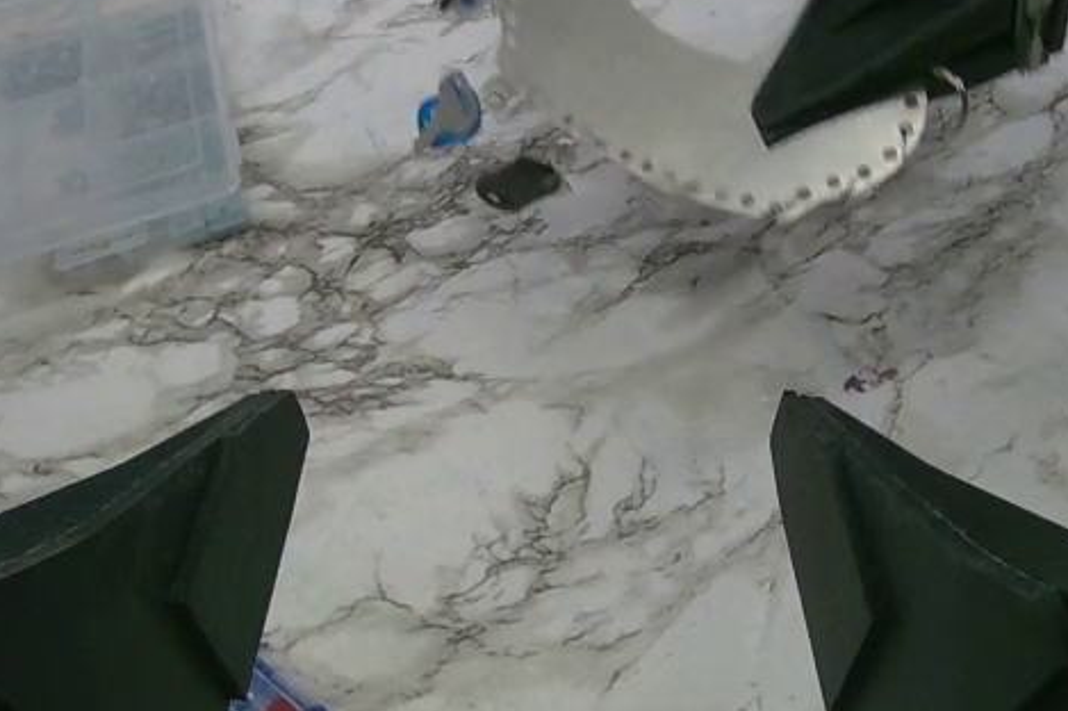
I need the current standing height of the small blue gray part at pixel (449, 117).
It stands 0.019m high.
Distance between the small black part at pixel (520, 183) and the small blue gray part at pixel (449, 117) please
It comes to 0.057m.
